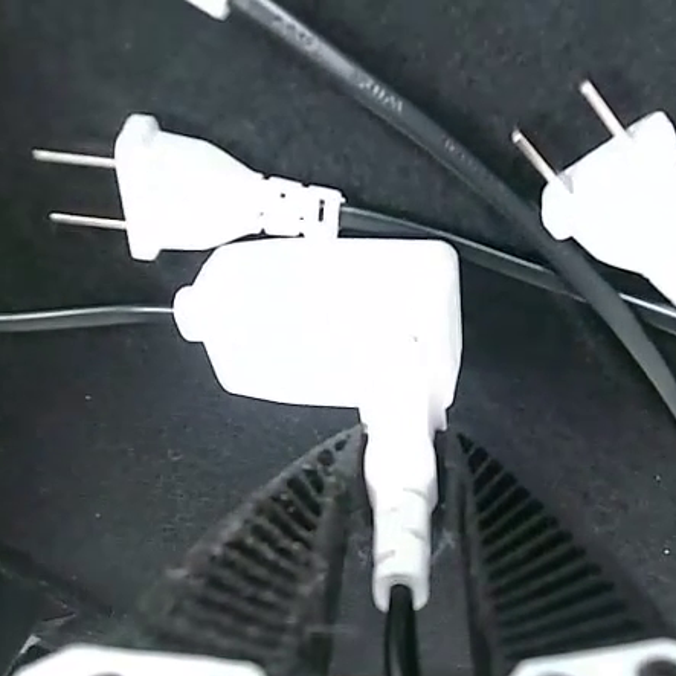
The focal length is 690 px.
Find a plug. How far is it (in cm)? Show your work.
Pixel: (193, 199)
Endpoints: (163, 249), (206, 142)
Size in pixels = √((206 - 163)² + (249 - 142)²) = 115 px
True size ≈ 2.3 cm
Depth = focal length · true size / size in pixels = 690 · 2.3 / 115 = 13.8 cm
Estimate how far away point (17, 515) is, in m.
0.21
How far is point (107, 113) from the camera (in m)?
0.13
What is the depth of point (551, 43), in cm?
11.2
